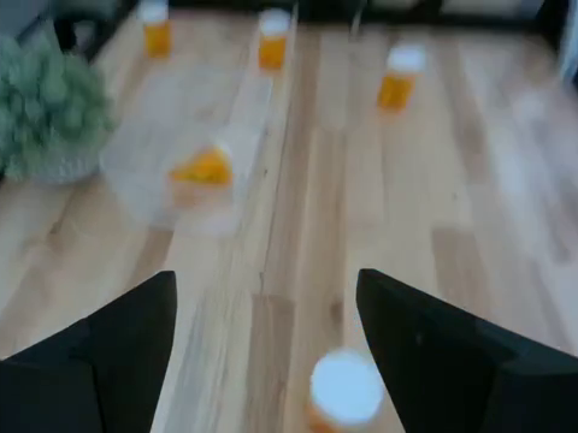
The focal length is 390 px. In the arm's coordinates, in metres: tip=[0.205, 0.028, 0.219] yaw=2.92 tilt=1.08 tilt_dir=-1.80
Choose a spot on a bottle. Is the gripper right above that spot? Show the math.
Bottle: at (343, 391)
Spot straight below the gripper: below the image
Gap right in the image ~ 0.061 m
Gap up in the image ~ 0.028 m
Image right, in the arm's axes = (cos(yaw), sin(yaw)) = (cos(2.92), sin(2.92)) = (-0.976, 0.220)
Image up, in the arm's axes = (-sin(yaw), cos(yaw)) = (-0.220, -0.976)
Move = gap right * image right + gap up * image up = 0.061 * (-0.976, 0.220) + 0.028 * (-0.220, -0.976) = (-0.066, -0.014) m
Target = tip + move = (0.205, 0.028) + (-0.066, -0.014) = (0.139, 0.014) m
Distance to move = sqrt((-0.066)**2 + (-0.014)**2) = 0.067 m
Lined up (within 0.02 m)? 0.067 >= 0.02, so no
